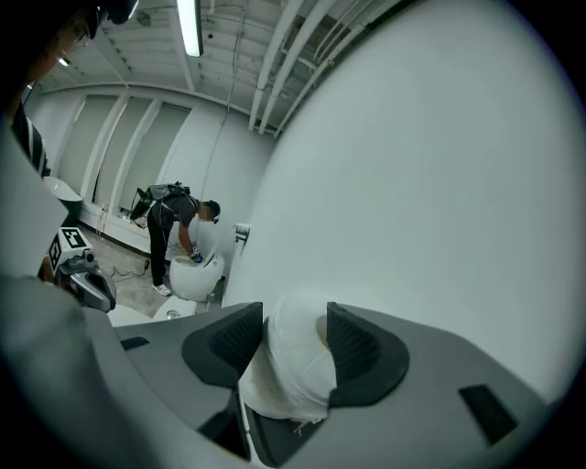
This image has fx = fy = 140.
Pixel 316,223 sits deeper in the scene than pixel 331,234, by 5.4 centimetres.
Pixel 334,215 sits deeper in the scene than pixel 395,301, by 12.8 centimetres.
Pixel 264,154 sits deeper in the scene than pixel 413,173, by 196.5 centimetres.
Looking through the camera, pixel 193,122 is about 161.6 centimetres away.
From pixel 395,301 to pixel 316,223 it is 19.9 centimetres.
